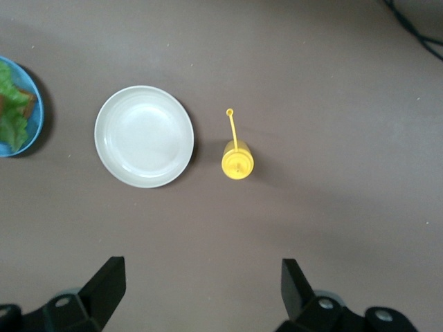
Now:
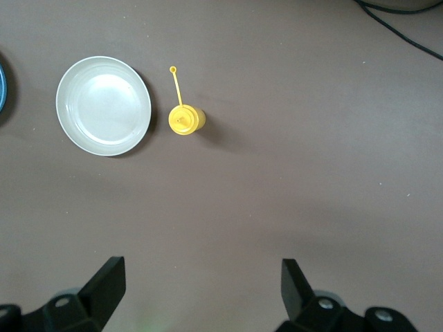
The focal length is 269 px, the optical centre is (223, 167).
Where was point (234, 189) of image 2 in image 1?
[275, 224]
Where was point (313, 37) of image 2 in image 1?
[365, 71]
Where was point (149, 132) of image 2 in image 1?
[190, 164]
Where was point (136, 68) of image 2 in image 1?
[178, 98]
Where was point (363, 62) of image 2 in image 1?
[417, 98]
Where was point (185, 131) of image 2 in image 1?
[240, 178]
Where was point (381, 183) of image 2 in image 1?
[428, 222]
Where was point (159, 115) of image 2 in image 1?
[200, 146]
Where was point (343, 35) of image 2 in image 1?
[398, 70]
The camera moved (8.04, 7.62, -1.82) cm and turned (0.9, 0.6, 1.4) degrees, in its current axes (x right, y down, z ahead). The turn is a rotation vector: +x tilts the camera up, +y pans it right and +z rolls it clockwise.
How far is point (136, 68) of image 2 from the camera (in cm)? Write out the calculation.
In image 1: (178, 98)
Lens distortion: small
Without the rotation = (178, 98) rotated by (-0.9, -0.6, -1.4) degrees = (174, 104)
Shift in x = 174 − 136 = 38 px
Pixels from centre = 174 − 223 = -49 px
Depth = (focal length × move right − pixels from centre × move ahead) / shift = (269 × 8.04 − (-49) × (-1.82)) / 38 = (2162.76 − 89.18) / 38 = 2073.58 / 38 = 54.6 cm
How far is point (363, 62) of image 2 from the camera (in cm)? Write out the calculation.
In image 1: (417, 98)
Lens distortion: small
Without the rotation = (417, 98) rotated by (-0.9, -0.6, -1.4) degrees = (410, 98)
Shift in x = 410 − 363 = 47 px
Pixels from centre = 410 − 223 = 187 px
Depth = (focal length × move right − pixels from centre × move ahead) / shift = (269 × 8.04 − 187 × (-1.82)) / 47 = (2162.76 − (-340.34)) / 47 = 2503.1 / 47 = 53.3 cm
